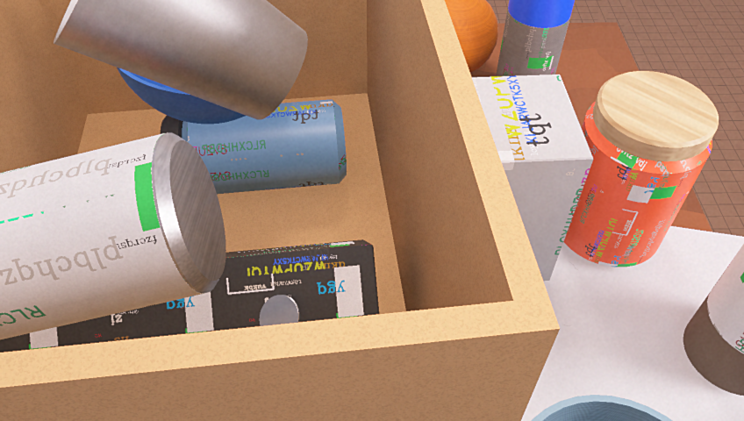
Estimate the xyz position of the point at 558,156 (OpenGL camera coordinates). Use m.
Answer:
(0.103, 0.030, -0.358)

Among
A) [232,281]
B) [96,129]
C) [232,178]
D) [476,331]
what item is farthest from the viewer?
[96,129]

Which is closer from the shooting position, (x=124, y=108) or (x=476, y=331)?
(x=476, y=331)

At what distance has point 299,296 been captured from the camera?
0.34 metres

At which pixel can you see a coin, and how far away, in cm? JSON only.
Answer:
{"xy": [279, 311], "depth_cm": 33.0}

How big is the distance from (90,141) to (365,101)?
0.756 ft

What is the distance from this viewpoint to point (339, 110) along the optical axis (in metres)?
0.47

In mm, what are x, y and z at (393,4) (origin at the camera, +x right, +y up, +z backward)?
(12, 113, -359)

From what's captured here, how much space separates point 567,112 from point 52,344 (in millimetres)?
308

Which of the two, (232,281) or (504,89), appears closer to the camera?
(232,281)

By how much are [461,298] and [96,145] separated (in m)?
0.40

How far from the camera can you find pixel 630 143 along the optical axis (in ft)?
1.23

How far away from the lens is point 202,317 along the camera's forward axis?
334mm

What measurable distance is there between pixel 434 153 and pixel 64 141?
34.7 cm

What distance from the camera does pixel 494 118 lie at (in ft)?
1.24

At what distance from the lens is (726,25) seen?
212.6 centimetres

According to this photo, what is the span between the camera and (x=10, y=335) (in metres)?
0.26

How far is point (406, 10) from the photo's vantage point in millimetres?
315
